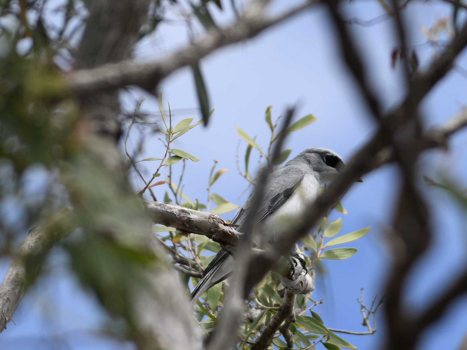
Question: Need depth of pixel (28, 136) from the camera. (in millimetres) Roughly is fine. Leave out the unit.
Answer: 407

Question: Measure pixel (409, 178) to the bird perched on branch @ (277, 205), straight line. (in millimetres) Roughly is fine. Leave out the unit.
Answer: 508

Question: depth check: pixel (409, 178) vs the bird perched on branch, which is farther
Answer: bird perched on branch

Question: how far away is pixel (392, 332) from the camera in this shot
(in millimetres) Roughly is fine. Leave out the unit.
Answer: 391

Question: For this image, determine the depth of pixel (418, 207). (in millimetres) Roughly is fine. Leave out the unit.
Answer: 390

